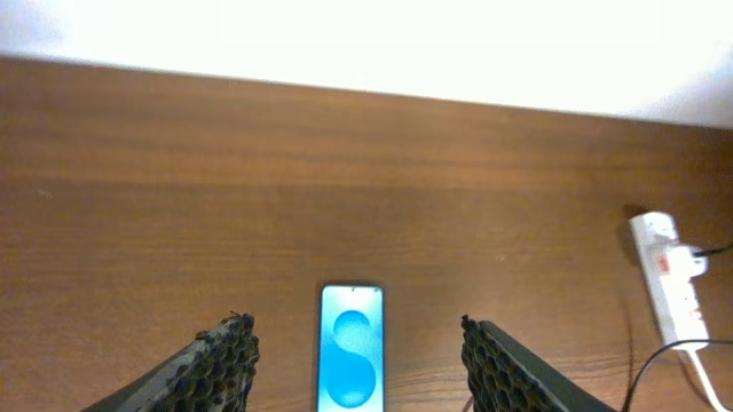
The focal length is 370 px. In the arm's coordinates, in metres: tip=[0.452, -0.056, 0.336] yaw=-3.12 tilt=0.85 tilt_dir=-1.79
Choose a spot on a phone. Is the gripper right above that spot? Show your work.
Phone: at (352, 303)
Spot straight below the gripper: (280, 342)
Error right in the image ≈ 0.078 m
Error up in the image ≈ 0.043 m
Image right, in the arm's axes = (cos(yaw), sin(yaw)) = (cos(-3.12), sin(-3.12)) = (-1.000, -0.022)
Image up, in the arm's axes = (-sin(yaw), cos(yaw)) = (0.022, -1.000)
Move = error right * image right + error up * image up = 0.078 * (-1.000, -0.022) + 0.043 * (0.022, -1.000) = (-0.077, -0.045) m
Goal = tip + move = (0.452, -0.056) + (-0.077, -0.045) = (0.375, -0.101) m
Distance to move = sqrt((-0.077)^2 + (-0.045)^2) = 0.089 m
Lined up (within 0.02 m)? 0.089 >= 0.02, so no
